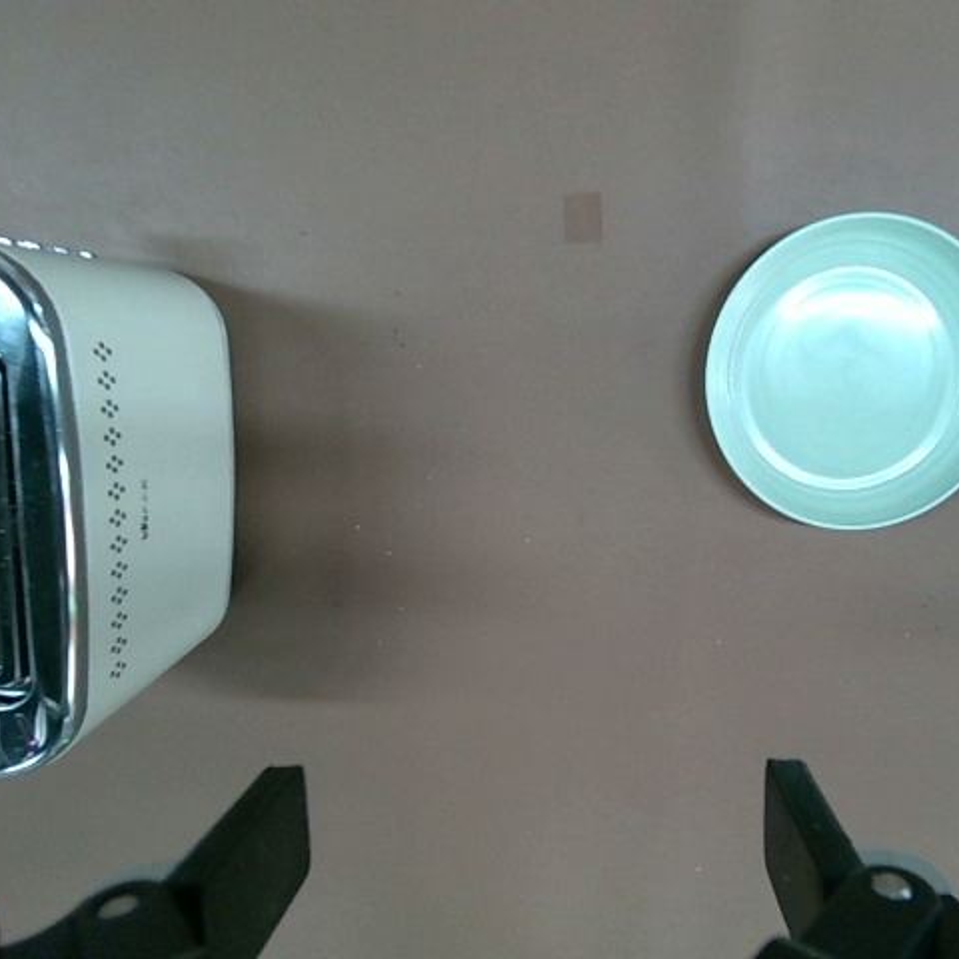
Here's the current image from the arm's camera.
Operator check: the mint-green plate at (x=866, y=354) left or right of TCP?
Right.
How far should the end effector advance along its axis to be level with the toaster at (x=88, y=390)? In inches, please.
7.4 inches.
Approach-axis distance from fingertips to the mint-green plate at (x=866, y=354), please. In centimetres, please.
34.9 centimetres.
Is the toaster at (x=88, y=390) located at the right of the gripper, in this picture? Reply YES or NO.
NO.
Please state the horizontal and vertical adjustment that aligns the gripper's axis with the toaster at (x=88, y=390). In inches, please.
Left 8.4 inches; up 3.5 inches.
